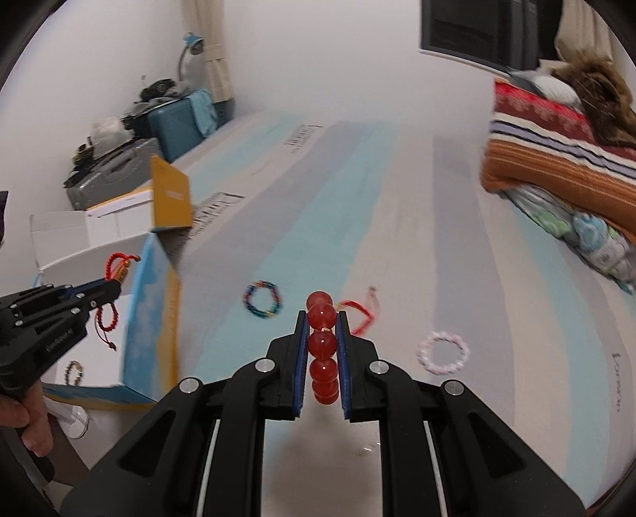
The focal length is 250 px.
From the camera, how far is point <305, 430>? No need to be exact.
Point <305, 430> is at a depth of 229 mm.

From the camera, how far is point <426, 321>? No need to be exact.
Point <426, 321> is at a depth of 333 mm.

From the camera, how far is point <210, 290>? No need to be exact.
Point <210, 290> is at a depth of 373 mm.

From the camera, how far is point <280, 438>? No need to be exact.
Point <280, 438> is at a depth of 221 mm.

From the camera, how far is point <170, 118>? No need to be exact.
Point <170, 118> is at a depth of 798 mm.

From the camera, how far is point <309, 104>? No need to be exact.
Point <309, 104> is at a depth of 1026 mm.

Distance of point <195, 312> from the lens? No need to be exact.
In this image, the depth of point <195, 312> is roughly 340 mm.

